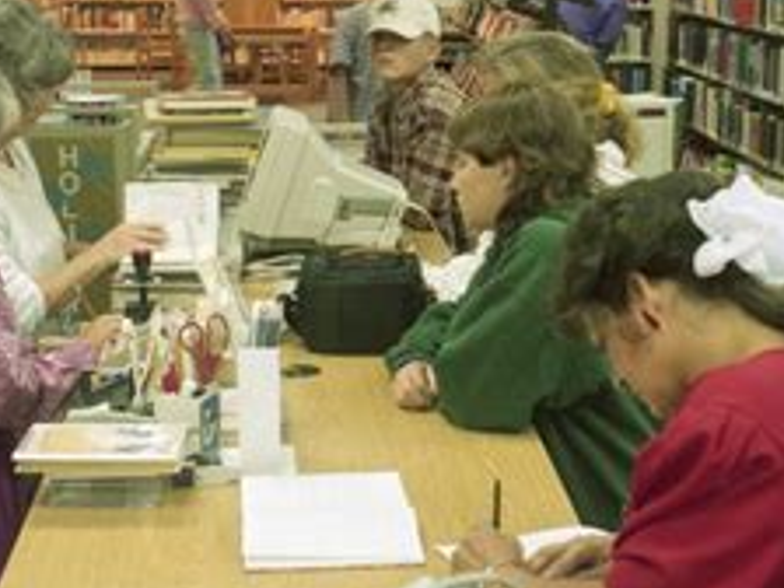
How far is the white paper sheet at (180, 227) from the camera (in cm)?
384.8
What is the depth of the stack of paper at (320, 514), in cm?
227.3
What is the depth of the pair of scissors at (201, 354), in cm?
274.0
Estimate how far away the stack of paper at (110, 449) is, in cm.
235.0
